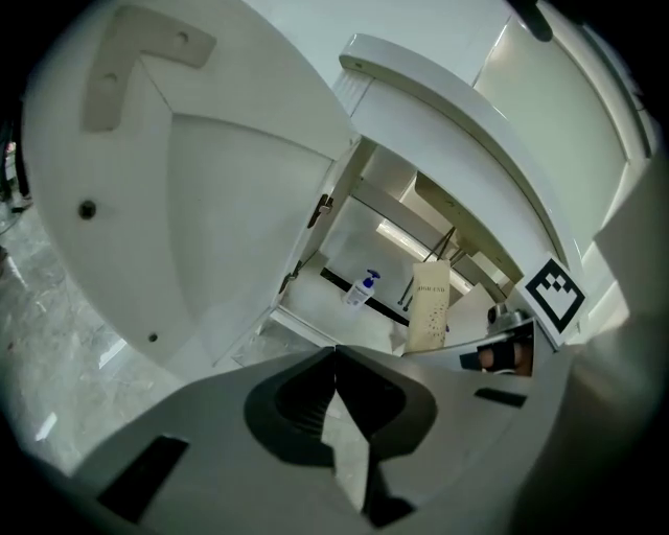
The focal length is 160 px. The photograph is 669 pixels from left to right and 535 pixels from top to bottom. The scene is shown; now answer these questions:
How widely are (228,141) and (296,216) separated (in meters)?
0.143

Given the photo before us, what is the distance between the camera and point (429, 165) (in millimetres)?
184

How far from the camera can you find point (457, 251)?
18.33 inches

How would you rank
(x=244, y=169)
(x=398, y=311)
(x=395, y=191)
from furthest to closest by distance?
(x=398, y=311) → (x=395, y=191) → (x=244, y=169)

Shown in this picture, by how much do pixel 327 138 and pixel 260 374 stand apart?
0.192 meters

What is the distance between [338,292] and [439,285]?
46.6 cm

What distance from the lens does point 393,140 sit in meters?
0.181

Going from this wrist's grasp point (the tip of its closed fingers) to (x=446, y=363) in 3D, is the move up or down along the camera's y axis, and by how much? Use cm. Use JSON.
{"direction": "down", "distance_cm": 3.1}

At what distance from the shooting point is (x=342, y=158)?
19.2 cm

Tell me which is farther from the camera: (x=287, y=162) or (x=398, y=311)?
(x=398, y=311)

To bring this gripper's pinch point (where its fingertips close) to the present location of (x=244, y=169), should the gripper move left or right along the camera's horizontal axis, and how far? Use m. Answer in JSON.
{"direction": "left", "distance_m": 0.064}

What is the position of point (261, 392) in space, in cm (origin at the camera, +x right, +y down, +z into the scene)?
(-2.8, 4.7, 4.8)

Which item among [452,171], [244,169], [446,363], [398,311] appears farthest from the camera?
[398,311]

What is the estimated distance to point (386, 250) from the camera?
0.746m

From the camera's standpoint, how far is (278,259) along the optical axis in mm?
241

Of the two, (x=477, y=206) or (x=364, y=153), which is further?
(x=364, y=153)

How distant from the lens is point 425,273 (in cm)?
17.9

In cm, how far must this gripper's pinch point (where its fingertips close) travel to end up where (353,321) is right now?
45.5

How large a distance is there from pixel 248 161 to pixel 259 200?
0.041 meters

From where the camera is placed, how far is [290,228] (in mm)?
208

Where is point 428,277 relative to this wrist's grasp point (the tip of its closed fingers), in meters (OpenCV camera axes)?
(0.106, -0.042, 0.066)

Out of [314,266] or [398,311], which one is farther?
[398,311]

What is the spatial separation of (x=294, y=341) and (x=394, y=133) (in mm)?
708

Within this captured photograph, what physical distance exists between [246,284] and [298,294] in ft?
1.062

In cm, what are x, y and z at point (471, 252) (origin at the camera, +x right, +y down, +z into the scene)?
(45.9, -5.3, 42.8)

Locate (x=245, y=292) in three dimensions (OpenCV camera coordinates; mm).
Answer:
(-122, 33, 199)

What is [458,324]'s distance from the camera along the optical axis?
0.459 m
